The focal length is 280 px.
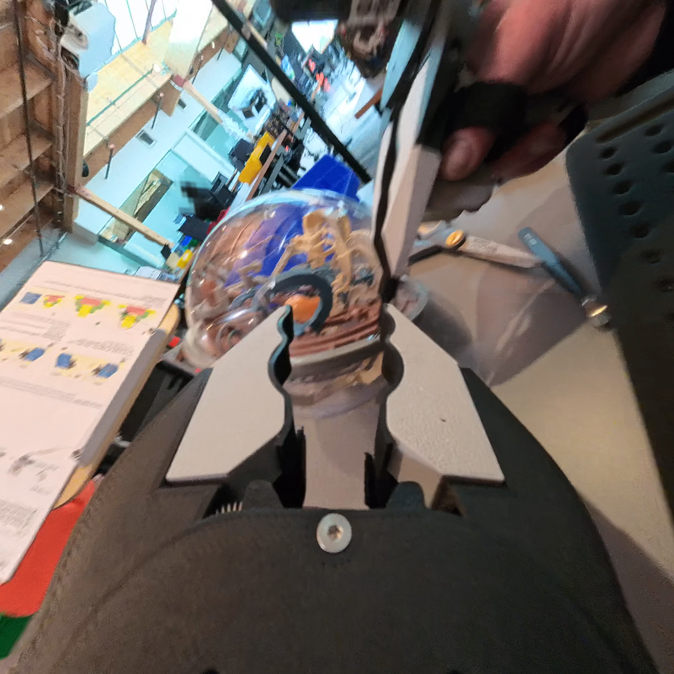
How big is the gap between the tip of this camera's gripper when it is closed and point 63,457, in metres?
0.476

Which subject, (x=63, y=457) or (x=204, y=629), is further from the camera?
(x=63, y=457)

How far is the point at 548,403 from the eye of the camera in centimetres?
18.2

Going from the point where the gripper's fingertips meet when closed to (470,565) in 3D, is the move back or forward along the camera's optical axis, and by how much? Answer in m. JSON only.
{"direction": "back", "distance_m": 0.106}

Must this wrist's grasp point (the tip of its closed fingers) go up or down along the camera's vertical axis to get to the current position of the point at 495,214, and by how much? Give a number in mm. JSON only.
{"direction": "up", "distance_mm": 110}

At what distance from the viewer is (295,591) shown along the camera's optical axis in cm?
4.3

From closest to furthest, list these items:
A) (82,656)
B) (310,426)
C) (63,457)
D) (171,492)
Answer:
(82,656) < (171,492) < (310,426) < (63,457)

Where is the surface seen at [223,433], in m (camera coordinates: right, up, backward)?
(-0.028, -0.024, -0.071)

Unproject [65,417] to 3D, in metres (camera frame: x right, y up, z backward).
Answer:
(-0.393, -0.117, -0.410)

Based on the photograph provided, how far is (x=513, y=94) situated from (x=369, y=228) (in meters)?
0.096

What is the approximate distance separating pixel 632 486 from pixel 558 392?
56 millimetres

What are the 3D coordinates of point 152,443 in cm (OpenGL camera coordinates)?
(-4.5, -2.6, -6.9)

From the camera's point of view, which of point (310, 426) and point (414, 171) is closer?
point (414, 171)

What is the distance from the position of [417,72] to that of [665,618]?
27.6 centimetres

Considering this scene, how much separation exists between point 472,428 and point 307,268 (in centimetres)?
13.5

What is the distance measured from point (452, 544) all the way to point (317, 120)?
5.250 feet

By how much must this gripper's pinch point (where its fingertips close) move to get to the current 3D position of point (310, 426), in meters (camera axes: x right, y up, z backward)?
(-0.031, -0.123, -0.187)

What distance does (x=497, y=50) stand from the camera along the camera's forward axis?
132 mm

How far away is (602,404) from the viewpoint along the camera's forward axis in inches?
6.42

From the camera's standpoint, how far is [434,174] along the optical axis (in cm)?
14.2

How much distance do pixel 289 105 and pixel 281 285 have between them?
3.405 m

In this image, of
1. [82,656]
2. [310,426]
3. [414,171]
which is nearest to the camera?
[82,656]

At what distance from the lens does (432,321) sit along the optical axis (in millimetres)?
283

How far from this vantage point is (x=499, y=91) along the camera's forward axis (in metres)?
0.131

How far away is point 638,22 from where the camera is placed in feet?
0.439

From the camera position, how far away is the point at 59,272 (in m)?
0.531
